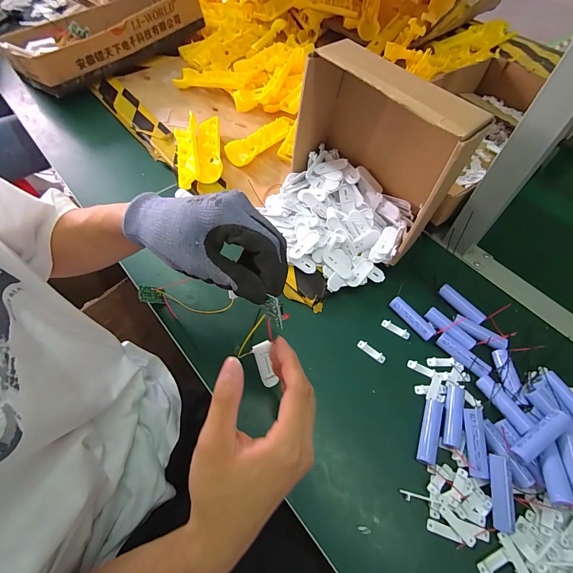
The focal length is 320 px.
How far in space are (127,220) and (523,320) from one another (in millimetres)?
494

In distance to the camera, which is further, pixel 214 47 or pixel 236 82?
pixel 214 47

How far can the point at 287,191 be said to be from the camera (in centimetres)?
49.9

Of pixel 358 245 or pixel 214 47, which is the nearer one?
pixel 358 245

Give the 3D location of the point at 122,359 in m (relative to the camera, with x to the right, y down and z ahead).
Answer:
(-0.217, 0.097, 0.426)

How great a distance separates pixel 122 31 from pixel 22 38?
217mm

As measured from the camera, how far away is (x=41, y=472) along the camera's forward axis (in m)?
0.283

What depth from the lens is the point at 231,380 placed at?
23.4 centimetres

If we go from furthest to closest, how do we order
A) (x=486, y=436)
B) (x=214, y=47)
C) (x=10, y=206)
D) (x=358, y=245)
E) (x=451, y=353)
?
1. (x=214, y=47)
2. (x=358, y=245)
3. (x=451, y=353)
4. (x=486, y=436)
5. (x=10, y=206)

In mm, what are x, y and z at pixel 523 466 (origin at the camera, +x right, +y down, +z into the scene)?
(234, 177, 315)

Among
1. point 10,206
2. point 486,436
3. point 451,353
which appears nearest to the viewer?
point 10,206

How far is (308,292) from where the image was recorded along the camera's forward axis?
1.415 feet

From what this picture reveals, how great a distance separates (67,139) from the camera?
2.072ft

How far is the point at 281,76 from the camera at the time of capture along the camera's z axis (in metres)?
0.622

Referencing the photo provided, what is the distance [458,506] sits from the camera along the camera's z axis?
31.1 cm

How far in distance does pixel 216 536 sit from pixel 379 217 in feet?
1.308

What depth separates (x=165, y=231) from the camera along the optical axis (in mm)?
254

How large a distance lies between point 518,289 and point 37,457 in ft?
1.948

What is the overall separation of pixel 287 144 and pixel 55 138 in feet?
1.497

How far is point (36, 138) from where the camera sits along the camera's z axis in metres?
0.614

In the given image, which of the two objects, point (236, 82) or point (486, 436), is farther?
point (236, 82)

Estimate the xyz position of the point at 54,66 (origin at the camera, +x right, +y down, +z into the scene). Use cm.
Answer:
(-45.4, -43.1, 62.8)

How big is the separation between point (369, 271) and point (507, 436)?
0.237 metres
